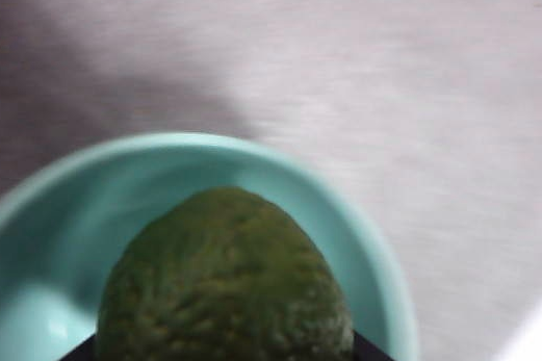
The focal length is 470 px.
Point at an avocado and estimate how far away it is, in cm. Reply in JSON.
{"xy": [225, 334], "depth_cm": 7.7}
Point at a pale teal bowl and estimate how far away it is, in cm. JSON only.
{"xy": [17, 292], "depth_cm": 13.5}
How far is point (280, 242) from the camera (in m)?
0.09
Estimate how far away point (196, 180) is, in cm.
15.1
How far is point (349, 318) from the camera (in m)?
0.09
